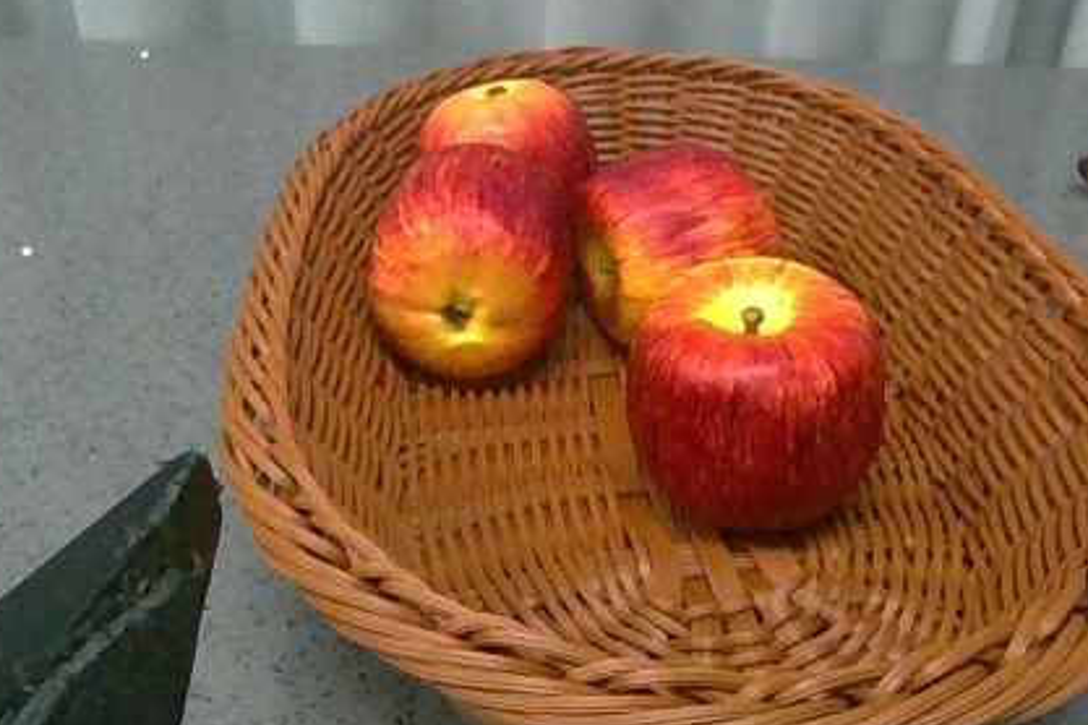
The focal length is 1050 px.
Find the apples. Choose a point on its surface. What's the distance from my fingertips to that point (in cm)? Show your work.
Where the fingertips would meet: pixel (635, 469), depth ≈ 10.2 cm
Apples: pixel (757, 392), depth ≈ 24.4 cm
Ahead = object depth − fingertip depth = 24.4 − 10.2 = 14.2 cm
Right of the fingertips ≈ 4.1 cm
Down from the fingertips ≈ 1.2 cm
Straight-line distance = √(ahead² + right² + down²) = √(14.2² + 4.1² + 1.2²) = 14.8 cm
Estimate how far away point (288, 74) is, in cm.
62.3
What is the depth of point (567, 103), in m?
0.382
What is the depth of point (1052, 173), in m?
0.523
